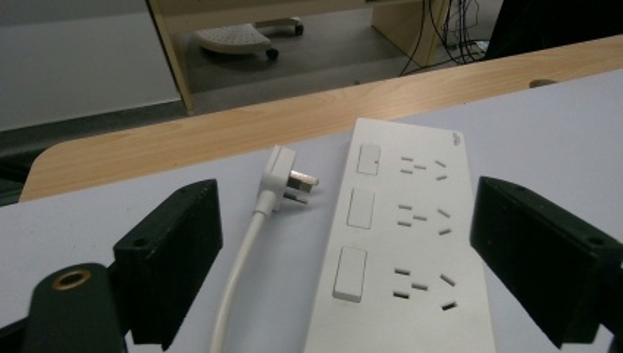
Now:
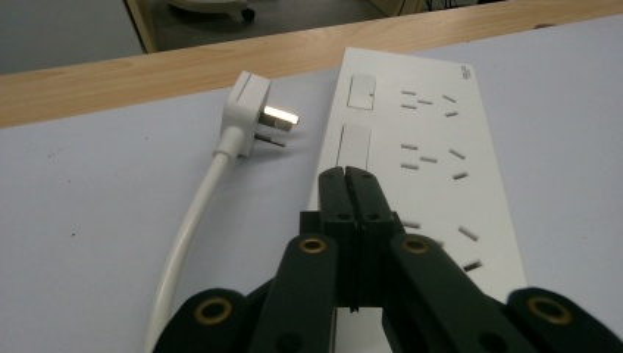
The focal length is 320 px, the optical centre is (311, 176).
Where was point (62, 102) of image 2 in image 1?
[129, 160]
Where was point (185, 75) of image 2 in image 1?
[225, 136]
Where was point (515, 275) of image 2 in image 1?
[482, 314]
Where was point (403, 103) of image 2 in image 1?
[402, 168]
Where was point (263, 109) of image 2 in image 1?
[290, 174]
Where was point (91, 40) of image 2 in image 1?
[133, 83]
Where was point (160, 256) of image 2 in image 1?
[213, 292]
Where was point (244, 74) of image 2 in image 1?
[276, 148]
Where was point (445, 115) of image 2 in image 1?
[436, 178]
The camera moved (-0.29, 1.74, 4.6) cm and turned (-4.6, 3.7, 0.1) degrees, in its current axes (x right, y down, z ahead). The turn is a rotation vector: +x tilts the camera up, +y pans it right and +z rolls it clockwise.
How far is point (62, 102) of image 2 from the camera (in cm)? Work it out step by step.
Match in image 1: (129, 160)
Lens distortion: small
Corrected for the turn = (129, 160) rotated by (4.6, -3.7, -0.1) degrees = (99, 133)
Parallax in x = 99 − 62 = 37 px
Pixels from centre = 99 − 311 = -212 px
Depth = (focal length × move right − pixels from centre × move ahead) ÷ parallax = (320 × (-0.29) − (-212) × 4.6) ÷ 37 = (-92.8 − (-975.2)) ÷ 37 = 882.4 ÷ 37 = 23.8 cm
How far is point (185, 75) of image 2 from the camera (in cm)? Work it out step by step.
Match in image 1: (225, 136)
Lens distortion: small
Corrected for the turn = (225, 136) rotated by (4.6, -3.7, -0.1) degrees = (201, 109)
Parallax in y = 109 − 75 = 34 px
Pixels from centre = 109 − 176 = -67 px
Depth = (focal length × move down − pixels from centre × move ahead) ÷ parallax = (320 × 1.74 − (-67) × 4.6) ÷ 34 = (556.8 − (-308.2)) ÷ 34 = 865 ÷ 34 = 25.4 cm
